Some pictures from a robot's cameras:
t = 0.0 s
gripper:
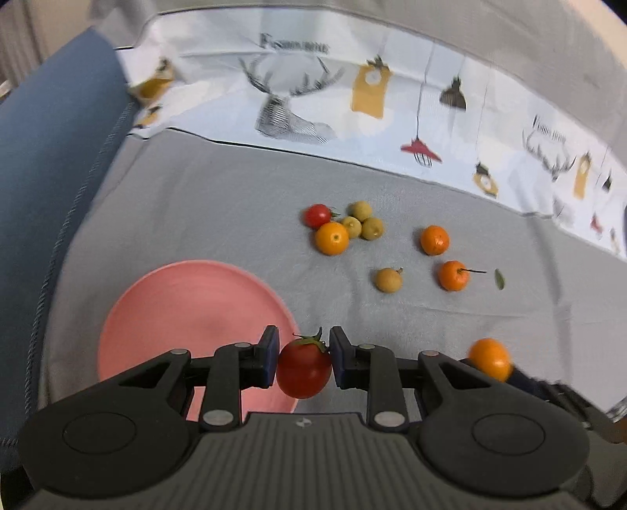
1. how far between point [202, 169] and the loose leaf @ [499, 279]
44.5 cm
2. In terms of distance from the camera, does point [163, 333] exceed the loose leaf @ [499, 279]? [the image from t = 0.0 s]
no
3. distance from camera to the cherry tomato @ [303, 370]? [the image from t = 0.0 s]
12.5 cm
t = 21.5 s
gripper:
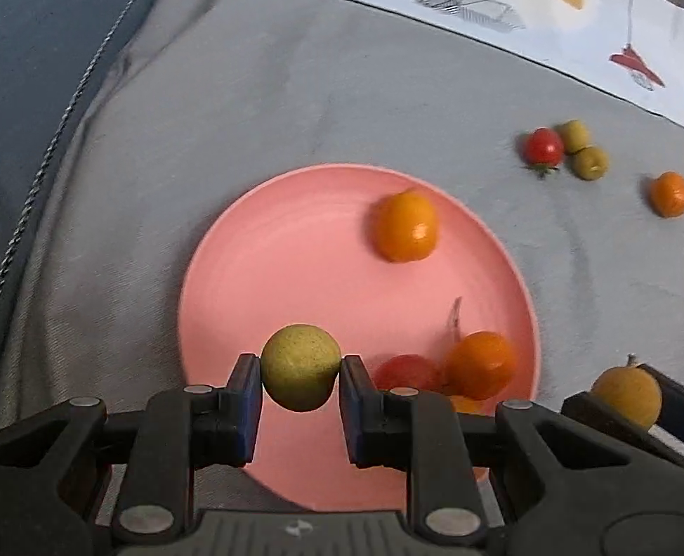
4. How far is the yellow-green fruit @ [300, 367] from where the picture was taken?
13.6 cm
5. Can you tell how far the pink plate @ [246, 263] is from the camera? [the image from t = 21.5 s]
27.7 cm
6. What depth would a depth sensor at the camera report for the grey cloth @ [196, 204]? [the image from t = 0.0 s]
33.2 cm
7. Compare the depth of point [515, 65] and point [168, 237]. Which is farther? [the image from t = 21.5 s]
point [515, 65]
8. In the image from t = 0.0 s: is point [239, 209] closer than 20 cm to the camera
no
